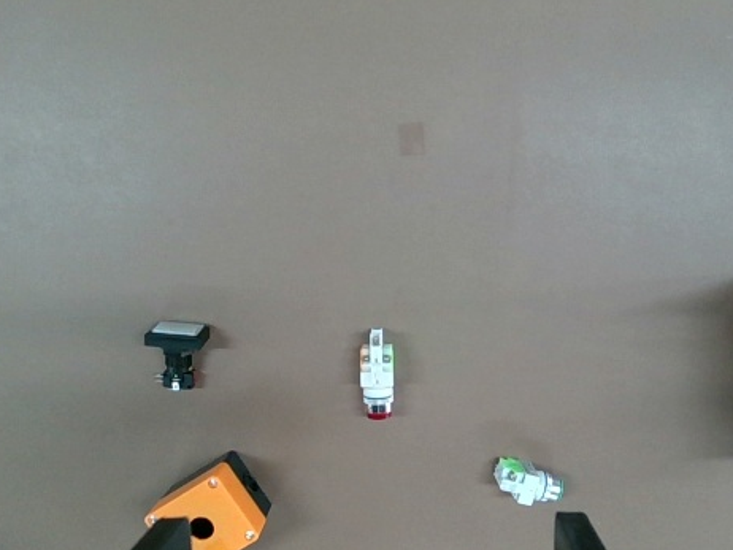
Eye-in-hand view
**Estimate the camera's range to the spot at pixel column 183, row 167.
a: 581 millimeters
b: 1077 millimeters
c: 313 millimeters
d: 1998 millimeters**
a

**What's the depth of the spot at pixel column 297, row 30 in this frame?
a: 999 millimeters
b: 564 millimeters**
b

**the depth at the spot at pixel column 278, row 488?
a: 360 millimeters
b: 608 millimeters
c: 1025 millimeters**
b

